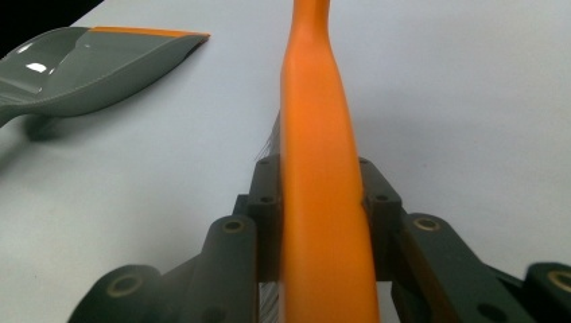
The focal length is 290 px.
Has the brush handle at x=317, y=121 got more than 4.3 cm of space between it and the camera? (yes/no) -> yes
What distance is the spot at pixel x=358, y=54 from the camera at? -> approx. 20.9 cm
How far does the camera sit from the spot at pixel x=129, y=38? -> approx. 30.2 cm
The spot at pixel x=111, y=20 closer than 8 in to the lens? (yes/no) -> no
